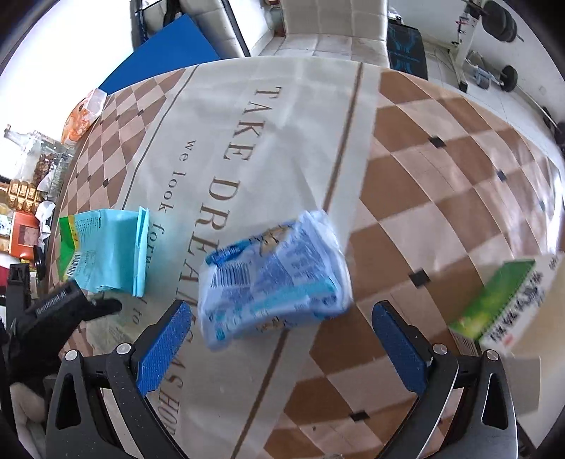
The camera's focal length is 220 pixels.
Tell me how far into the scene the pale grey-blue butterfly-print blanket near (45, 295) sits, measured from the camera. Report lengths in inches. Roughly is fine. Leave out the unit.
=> Can't see any pale grey-blue butterfly-print blanket
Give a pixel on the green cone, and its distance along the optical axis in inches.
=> Not visible
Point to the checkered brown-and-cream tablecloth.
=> (406, 198)
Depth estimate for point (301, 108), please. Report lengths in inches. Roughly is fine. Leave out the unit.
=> 7
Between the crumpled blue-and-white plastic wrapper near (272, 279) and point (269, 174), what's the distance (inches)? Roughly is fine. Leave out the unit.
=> 3
